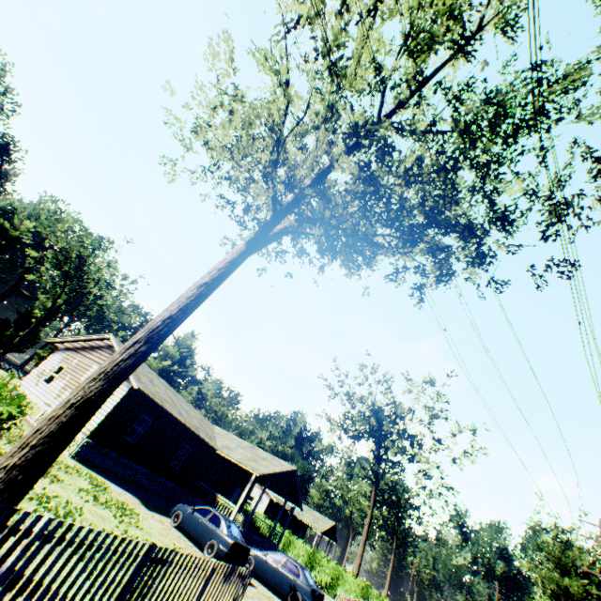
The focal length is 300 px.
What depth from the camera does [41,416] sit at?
19.0 metres

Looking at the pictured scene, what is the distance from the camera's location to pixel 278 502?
136ft

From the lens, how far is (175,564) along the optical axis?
6418mm

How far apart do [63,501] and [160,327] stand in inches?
297

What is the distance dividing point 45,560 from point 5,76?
74385mm

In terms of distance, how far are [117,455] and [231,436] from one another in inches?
519

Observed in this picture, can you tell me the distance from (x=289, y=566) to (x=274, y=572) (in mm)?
801

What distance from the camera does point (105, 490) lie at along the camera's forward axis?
1397cm

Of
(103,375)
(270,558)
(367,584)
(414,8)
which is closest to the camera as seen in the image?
(103,375)

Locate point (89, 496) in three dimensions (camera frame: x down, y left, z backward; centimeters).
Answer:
(771, 830, -1184)

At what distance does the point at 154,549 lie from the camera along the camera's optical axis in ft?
19.3

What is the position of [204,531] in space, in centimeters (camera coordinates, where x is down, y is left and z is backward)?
(1128, 469, -1464)

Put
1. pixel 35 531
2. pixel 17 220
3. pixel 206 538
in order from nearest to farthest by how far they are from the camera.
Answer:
1. pixel 35 531
2. pixel 206 538
3. pixel 17 220

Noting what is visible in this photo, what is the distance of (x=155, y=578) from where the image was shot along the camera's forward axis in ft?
19.8

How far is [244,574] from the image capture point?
8.81 m

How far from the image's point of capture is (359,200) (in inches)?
558

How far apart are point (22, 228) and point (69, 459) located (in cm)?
7485

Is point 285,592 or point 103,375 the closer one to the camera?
point 103,375

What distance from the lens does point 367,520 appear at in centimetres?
3216

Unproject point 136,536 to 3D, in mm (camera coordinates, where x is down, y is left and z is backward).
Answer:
(8326, 5777, -10594)

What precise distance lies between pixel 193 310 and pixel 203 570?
20.6 ft

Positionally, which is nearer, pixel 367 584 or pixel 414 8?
pixel 414 8

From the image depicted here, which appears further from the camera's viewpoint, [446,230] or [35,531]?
[446,230]
